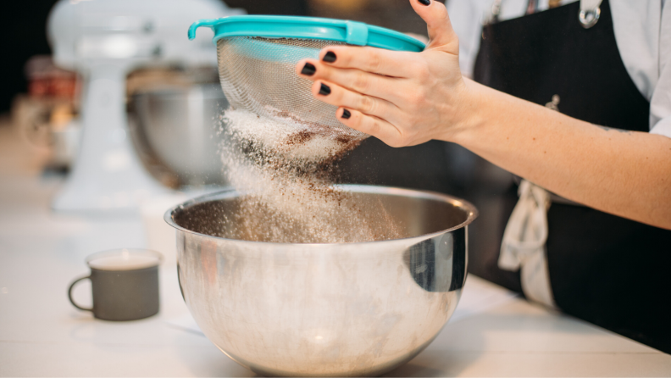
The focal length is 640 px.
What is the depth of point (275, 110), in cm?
55.8
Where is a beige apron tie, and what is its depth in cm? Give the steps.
Location: (529, 242)
Edges: (525, 180), (532, 300)
Apparent size = √((532 - 525)² + (300 - 180)²) = 120 px
True size ≈ 13.1 cm
Depth = focal length × true size / apparent size = 640 × 13.1 / 120 = 69.9 cm
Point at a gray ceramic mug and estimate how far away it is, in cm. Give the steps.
Location: (122, 284)
Edges: (70, 302), (158, 272)
Apparent size = √((158 - 70)² + (302 - 272)²) = 93 px
True size ≈ 9.4 cm
Depth = focal length × true size / apparent size = 640 × 9.4 / 93 = 64.7 cm
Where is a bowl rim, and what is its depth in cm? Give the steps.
Location: (346, 186)
Edges: (163, 217), (476, 209)
Apparent size = √((476 - 163)² + (217 - 209)²) = 313 px
True size ≈ 30.2 cm
Depth = focal length × true size / apparent size = 640 × 30.2 / 313 = 61.8 cm
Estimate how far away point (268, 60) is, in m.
0.53
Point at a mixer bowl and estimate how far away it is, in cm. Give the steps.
Location: (183, 130)
Edges: (159, 89), (214, 184)
Apparent size = √((214 - 159)² + (184 - 89)²) = 110 px
True size ≈ 19.7 cm
Depth = focal length × true size / apparent size = 640 × 19.7 / 110 = 114.6 cm
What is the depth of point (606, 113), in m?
0.64
